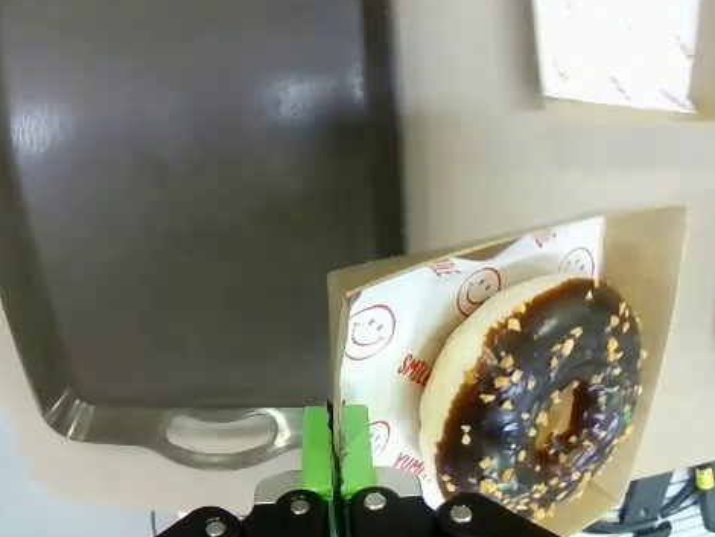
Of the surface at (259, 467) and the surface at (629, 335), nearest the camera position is the surface at (629, 335).
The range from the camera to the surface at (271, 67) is 30.7 cm.
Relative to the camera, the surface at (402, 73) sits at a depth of 31.3 cm.
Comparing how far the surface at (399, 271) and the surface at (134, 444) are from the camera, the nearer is the surface at (399, 271).
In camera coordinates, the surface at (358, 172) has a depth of 33.2 cm.
